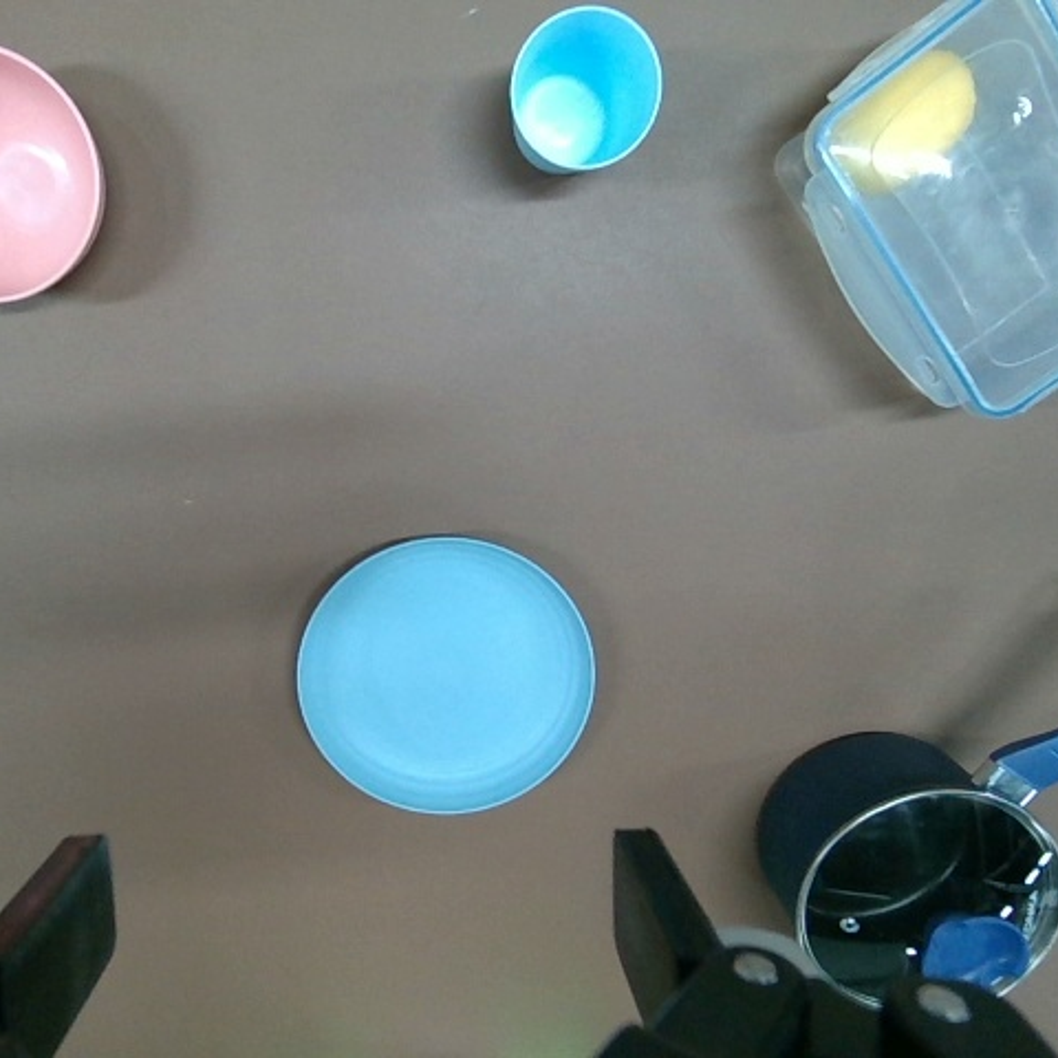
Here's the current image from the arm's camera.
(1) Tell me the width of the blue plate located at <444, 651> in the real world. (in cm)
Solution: About 19.9 centimeters across.
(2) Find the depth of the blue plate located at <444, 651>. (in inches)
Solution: About 22.9 inches.
